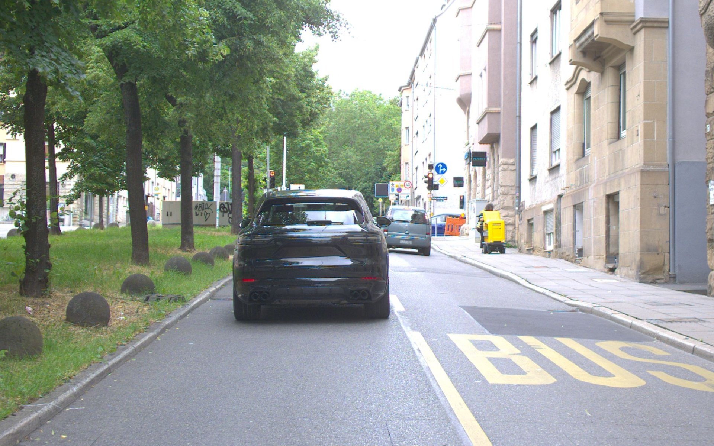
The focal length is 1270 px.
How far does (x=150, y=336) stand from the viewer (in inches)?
552

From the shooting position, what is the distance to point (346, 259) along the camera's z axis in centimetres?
1510

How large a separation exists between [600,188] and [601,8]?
4.95m

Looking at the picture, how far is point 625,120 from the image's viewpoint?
29696mm

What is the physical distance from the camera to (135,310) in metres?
16.4

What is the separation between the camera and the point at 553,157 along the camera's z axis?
39.5m

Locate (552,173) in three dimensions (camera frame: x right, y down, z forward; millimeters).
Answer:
(6125, -1388, 39401)

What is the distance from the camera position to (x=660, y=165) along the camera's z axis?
2623 cm

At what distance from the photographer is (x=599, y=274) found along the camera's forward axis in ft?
93.4

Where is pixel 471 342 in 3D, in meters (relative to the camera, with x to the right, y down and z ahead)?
(1.27, 1.35, 13.86)

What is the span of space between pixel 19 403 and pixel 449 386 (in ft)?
11.6

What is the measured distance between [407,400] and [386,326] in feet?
18.8

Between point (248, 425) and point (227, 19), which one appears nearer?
point (248, 425)

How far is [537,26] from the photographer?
141ft

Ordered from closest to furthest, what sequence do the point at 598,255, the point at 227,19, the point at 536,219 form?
the point at 227,19
the point at 598,255
the point at 536,219

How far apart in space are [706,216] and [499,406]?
1763 cm

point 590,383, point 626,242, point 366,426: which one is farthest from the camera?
point 626,242

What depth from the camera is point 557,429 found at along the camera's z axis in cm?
873

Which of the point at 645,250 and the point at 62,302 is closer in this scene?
the point at 62,302

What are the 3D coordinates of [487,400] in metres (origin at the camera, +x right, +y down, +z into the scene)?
(1.03, 1.40, 9.87)

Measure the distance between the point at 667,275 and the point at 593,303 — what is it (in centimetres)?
640

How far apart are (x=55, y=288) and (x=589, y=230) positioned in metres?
20.2

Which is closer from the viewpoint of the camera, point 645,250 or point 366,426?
point 366,426
